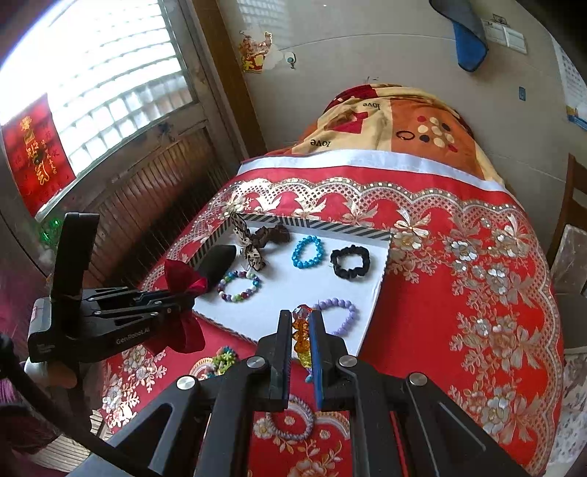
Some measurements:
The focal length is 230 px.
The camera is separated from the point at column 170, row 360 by three hundred one millimetres.
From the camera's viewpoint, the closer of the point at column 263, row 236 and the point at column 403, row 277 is the point at column 403, row 277.
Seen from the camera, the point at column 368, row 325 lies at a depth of two hundred forty-two millimetres.
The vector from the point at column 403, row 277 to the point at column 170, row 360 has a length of three hundred eighty-seven millimetres.
